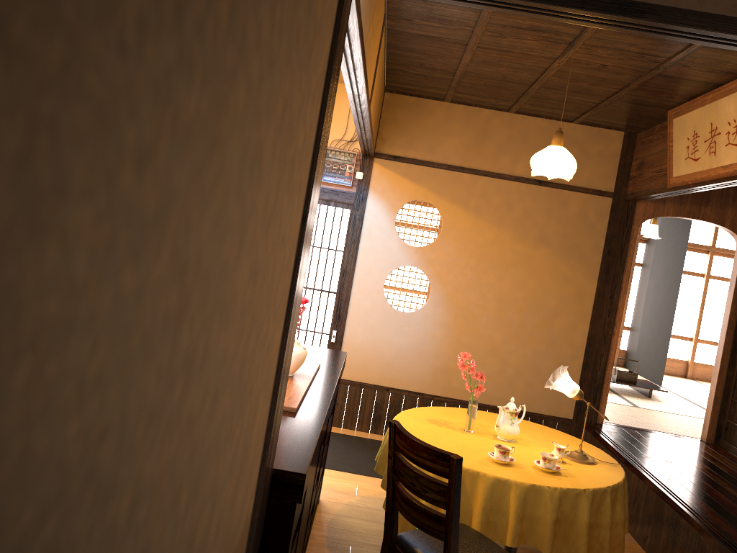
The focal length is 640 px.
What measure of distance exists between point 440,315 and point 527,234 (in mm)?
1055

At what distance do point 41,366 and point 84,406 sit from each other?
0.10 metres

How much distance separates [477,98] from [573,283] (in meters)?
1.83

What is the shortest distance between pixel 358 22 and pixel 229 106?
4.93 feet

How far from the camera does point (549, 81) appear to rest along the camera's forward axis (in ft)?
14.9

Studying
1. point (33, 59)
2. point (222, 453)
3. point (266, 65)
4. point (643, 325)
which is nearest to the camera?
point (33, 59)

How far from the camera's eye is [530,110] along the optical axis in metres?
5.50

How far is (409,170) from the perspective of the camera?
569 centimetres

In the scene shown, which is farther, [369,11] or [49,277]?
[369,11]

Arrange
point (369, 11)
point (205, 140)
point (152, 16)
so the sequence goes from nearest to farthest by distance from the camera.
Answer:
point (152, 16) → point (205, 140) → point (369, 11)

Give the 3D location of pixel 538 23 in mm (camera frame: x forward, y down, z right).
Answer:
(3524, -1296, 940)

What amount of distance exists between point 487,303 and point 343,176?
67.3 inches

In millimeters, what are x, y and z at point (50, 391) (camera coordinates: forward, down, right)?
(486, 101, -242)

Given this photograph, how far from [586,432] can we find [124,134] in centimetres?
571

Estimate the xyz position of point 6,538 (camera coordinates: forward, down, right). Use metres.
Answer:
(0.46, 0.20, -0.26)

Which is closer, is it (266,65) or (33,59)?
(33,59)

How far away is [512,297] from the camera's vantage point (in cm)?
569

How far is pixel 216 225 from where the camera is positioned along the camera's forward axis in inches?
34.5

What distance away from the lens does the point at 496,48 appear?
4.06 m

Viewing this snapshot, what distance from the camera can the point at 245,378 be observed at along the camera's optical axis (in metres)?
1.30

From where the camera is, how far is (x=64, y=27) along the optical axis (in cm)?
42

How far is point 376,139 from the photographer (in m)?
5.64

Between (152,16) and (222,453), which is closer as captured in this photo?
(152,16)
